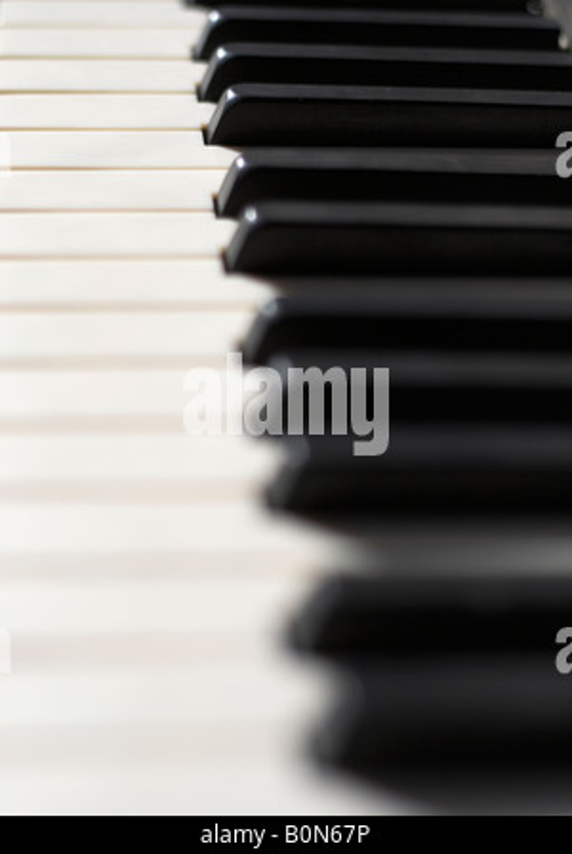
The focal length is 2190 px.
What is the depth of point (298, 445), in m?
0.409
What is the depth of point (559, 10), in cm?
57.3
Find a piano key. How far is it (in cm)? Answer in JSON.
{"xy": [370, 29], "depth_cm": 56.0}
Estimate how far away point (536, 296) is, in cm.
45.9
